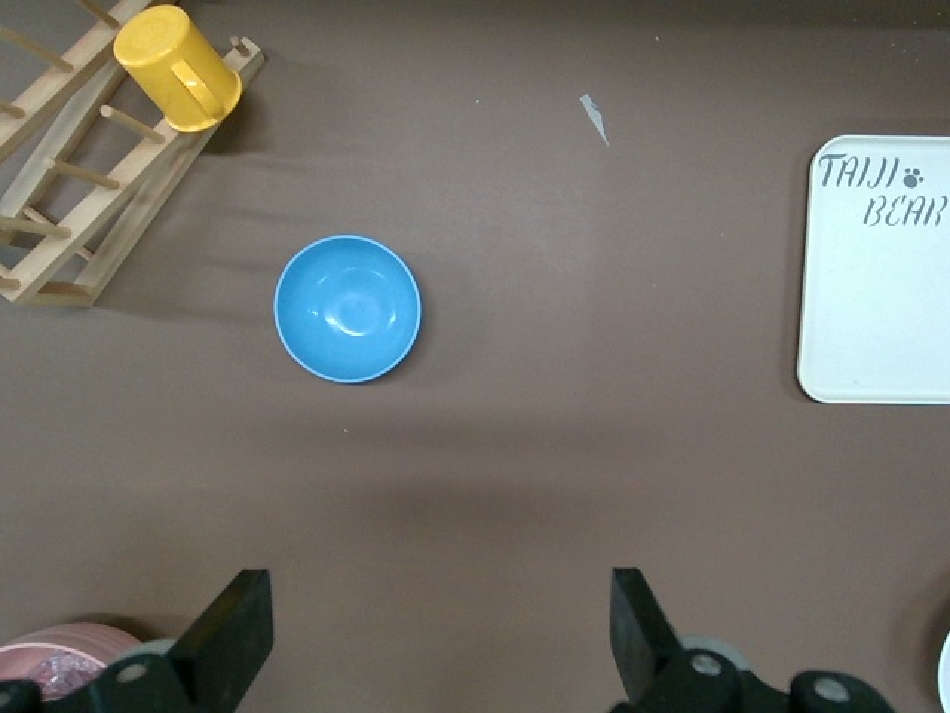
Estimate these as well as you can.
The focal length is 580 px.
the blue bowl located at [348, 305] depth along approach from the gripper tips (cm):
40.7
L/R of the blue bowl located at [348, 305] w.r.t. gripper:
left
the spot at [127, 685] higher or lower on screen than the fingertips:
lower
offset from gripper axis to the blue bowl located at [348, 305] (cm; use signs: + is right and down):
(-11.9, -8.4)
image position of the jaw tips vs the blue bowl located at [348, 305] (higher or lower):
lower
